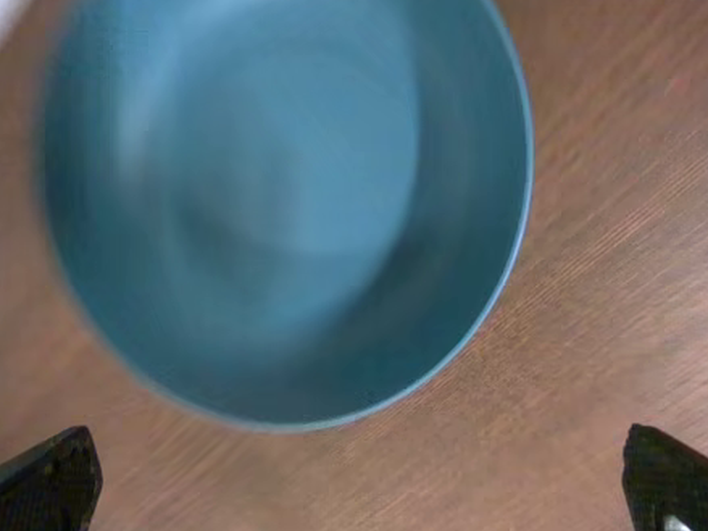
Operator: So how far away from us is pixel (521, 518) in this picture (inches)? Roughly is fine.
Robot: 9 in.
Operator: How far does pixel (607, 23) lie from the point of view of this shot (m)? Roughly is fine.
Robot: 0.19 m.
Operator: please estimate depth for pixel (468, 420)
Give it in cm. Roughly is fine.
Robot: 23 cm.
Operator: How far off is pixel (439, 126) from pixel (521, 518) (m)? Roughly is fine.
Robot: 0.17 m.
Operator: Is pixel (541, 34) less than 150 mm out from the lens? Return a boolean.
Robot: False
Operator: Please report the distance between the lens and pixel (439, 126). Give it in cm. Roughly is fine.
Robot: 21 cm.
